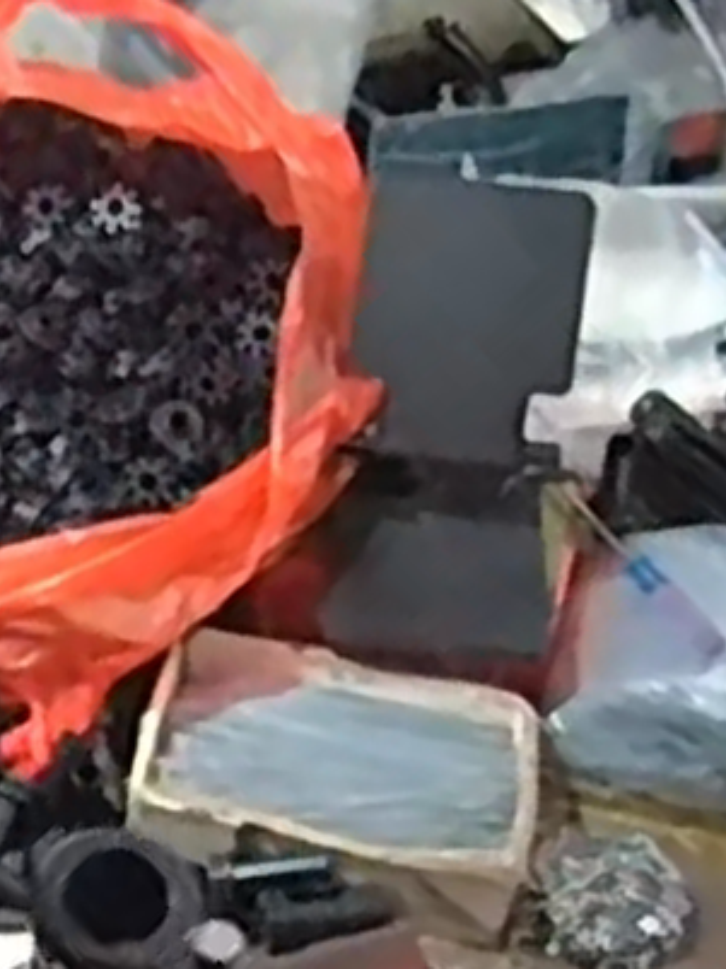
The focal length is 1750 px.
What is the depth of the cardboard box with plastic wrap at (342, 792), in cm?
59.0
